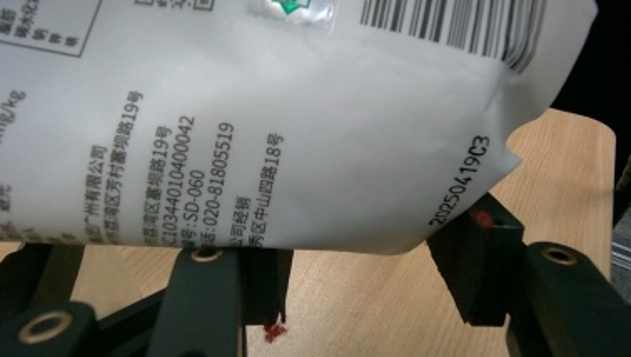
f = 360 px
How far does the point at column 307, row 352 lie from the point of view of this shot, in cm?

About 14.7 cm from the camera.

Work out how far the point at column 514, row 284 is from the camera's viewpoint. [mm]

I'd estimate 69 mm.

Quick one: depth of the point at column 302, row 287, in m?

Roughly 0.171 m.

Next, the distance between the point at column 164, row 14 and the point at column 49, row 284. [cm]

5.6 cm or so.

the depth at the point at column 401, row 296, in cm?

That's 16.7 cm.

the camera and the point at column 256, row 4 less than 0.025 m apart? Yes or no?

No

